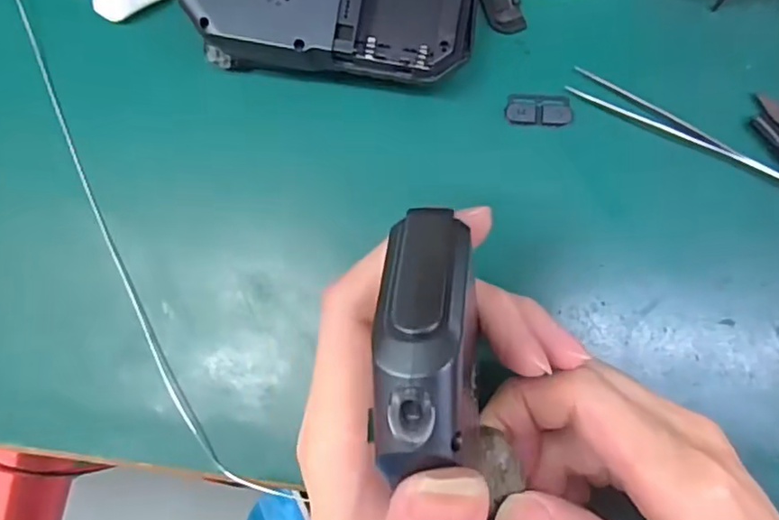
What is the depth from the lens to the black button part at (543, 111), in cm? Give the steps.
Opposite edges: (504, 110), (573, 112)
True span across the line of sight: about 3.1 cm
Span in pixels = sqrt((573 - 504)^2 + (112 - 110)^2) = 69 px
Focal length: about 600 px
Distance = focal length * true span / span in pixels = 600 * 3.1 / 69 = 27.0 cm
